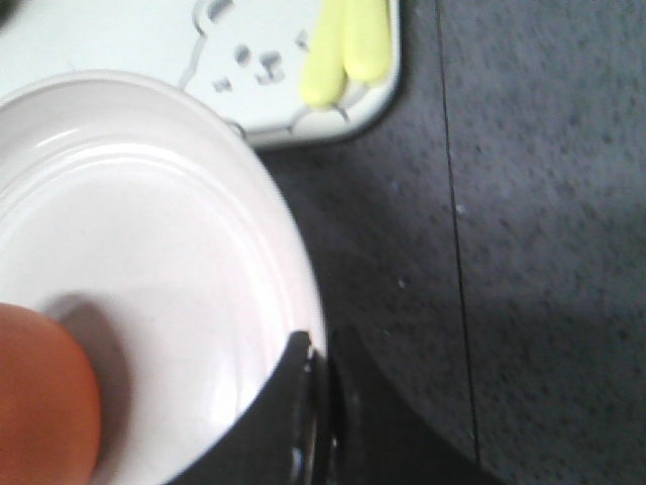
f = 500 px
Operator: So which is further, the surface at (172, 96) or the surface at (399, 112)?
Robot: The surface at (399, 112), it's more distant.
Operator: how far past the surface at (193, 295) is the surface at (593, 196), depth-wise
Robot: My estimate is 3.2 centimetres.
Operator: Let me know the depth of the surface at (515, 217).
Robot: Close to 19.7 centimetres.
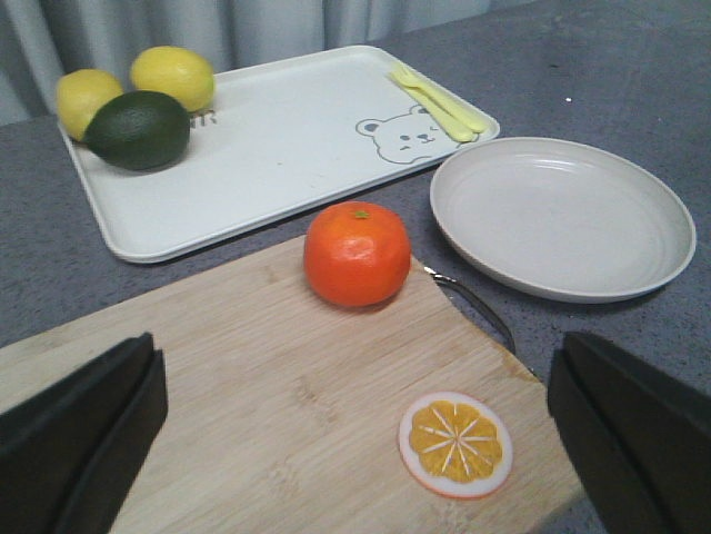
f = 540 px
Operator: So which is further, the surface at (482, 60) or the surface at (681, 144)?
Robot: The surface at (482, 60), it's more distant.
Operator: how far past the surface at (216, 427) is the surface at (572, 170), depth-wise
Robot: My estimate is 20.1 centimetres.
Operator: Let me know the depth of the surface at (358, 463).
Robot: Close to 27.7 centimetres.
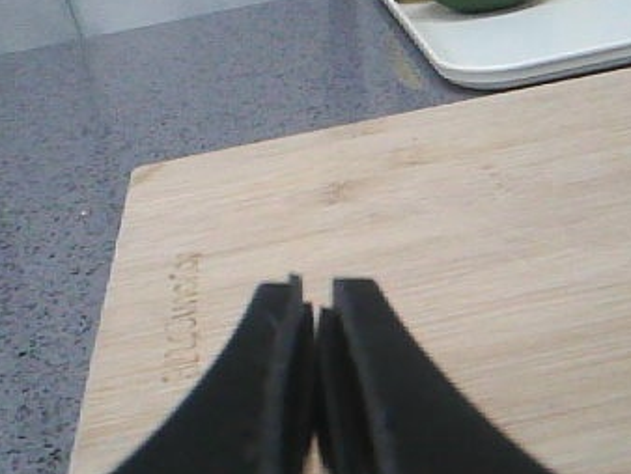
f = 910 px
Operator: So which is further, the surface at (103, 278) or the surface at (206, 27)?
Robot: The surface at (206, 27), it's more distant.
Operator: how far past the surface at (361, 400) is the surface at (114, 377), depth-wise
Robot: My estimate is 16.1 centimetres.
Operator: Let me know the depth of the surface at (129, 273).
Robot: Close to 30.1 centimetres.
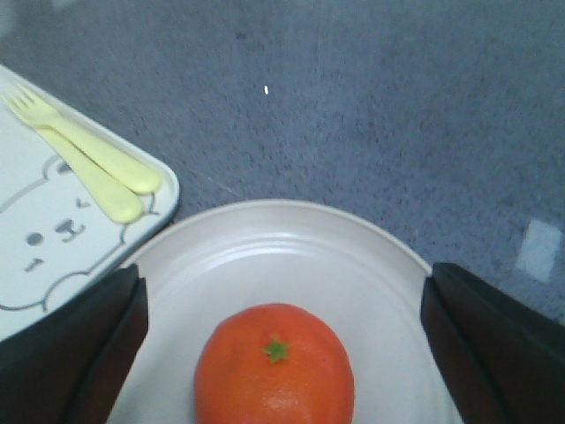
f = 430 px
Operator: So which is further, the surface at (403, 95) or the surface at (16, 244)?
Robot: The surface at (403, 95), it's more distant.
Operator: how far past the surface at (547, 216) is the surface at (191, 125), depth-wise
Robot: My estimate is 5.6 centimetres.
Operator: Let me know the depth of the surface at (76, 185).
Robot: Close to 29.7 centimetres.
